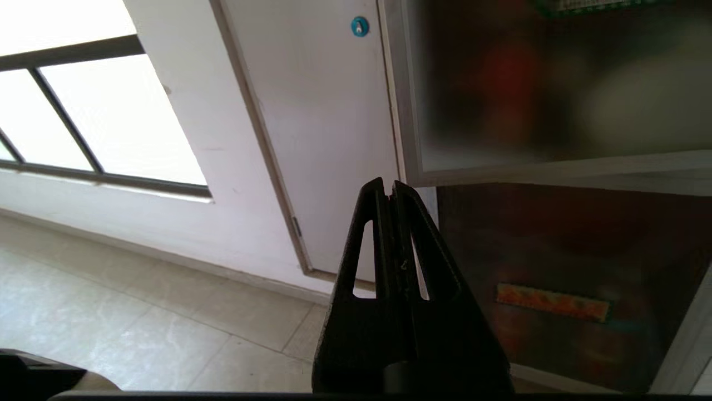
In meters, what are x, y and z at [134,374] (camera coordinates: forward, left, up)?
(1.589, 0.991, -0.777)

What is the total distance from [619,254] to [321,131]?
885 mm

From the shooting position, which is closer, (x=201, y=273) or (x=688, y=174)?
(x=688, y=174)

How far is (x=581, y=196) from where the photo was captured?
0.731 metres

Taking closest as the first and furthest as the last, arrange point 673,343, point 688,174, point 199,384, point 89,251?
point 688,174, point 673,343, point 199,384, point 89,251

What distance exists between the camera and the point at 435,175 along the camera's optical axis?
0.674 m

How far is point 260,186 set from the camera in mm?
1457

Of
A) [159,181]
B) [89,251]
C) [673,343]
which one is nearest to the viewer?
[673,343]

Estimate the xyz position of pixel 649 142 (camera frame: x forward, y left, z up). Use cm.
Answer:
(57.4, -47.6, 9.5)

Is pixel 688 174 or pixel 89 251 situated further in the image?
pixel 89 251

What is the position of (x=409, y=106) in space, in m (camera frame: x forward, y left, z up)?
(0.602, -0.089, 0.158)

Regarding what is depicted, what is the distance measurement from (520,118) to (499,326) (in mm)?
696

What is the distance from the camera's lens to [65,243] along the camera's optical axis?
2663 millimetres

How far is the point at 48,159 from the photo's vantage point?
2.374m

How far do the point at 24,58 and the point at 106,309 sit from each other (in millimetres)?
1354

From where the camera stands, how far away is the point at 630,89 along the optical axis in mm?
533

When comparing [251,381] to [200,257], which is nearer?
[251,381]

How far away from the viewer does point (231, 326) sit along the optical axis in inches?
67.51

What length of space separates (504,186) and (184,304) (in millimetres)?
1758

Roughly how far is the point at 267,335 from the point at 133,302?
2.971 feet

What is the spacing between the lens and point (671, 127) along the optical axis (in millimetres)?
554

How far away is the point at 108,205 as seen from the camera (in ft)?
7.203

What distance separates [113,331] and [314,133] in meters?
1.545
